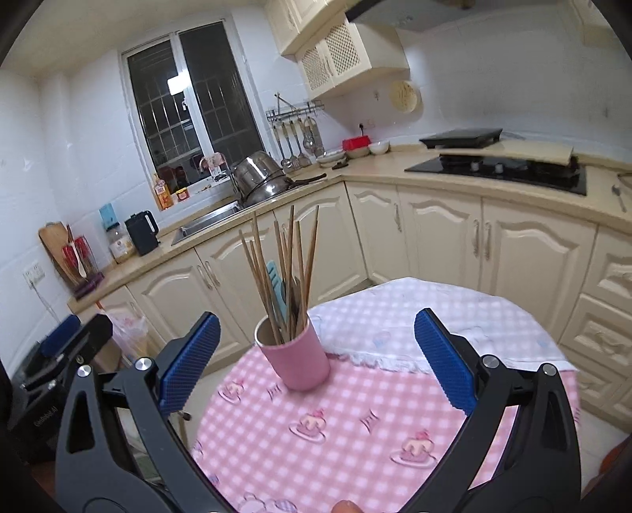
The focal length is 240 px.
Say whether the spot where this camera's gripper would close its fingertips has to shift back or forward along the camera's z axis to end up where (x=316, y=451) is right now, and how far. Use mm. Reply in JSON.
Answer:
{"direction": "forward", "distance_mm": 93}

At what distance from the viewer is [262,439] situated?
0.250 meters

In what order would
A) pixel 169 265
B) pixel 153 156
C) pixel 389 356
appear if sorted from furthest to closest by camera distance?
pixel 153 156 > pixel 169 265 > pixel 389 356

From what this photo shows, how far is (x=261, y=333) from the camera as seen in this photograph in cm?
32.3

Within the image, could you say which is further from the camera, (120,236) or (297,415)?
(120,236)

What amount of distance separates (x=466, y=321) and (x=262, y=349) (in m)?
0.316

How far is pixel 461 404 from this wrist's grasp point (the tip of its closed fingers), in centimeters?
8.7

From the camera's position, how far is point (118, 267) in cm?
108.8

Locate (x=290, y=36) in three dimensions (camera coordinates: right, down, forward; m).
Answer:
(-0.189, -1.408, 1.215)

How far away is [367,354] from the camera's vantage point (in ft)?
1.137

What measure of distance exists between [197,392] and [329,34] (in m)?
2.288

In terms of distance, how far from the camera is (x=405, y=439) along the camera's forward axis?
20.6cm

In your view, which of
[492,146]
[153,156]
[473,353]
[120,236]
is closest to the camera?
[473,353]

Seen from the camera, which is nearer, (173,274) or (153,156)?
(173,274)

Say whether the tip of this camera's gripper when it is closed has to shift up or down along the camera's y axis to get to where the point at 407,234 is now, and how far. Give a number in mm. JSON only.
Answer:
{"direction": "up", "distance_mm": 74}

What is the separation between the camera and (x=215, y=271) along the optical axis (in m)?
1.116

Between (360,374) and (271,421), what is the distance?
0.496 ft

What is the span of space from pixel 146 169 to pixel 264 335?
5.227ft

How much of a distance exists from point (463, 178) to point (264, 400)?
832 millimetres

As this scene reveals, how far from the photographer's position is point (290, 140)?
168.6 cm

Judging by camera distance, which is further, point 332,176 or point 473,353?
point 332,176

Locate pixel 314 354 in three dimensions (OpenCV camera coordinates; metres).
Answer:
(-0.006, 0.153, 0.309)

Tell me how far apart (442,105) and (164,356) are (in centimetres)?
149.8

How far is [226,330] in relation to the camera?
3.994 feet

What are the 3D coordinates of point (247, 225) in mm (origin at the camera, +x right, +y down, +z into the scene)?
(-342, -82, 1138)

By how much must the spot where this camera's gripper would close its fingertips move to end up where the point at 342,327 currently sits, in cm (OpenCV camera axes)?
(4.3, 11.6, 29.3)

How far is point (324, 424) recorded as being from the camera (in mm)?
259
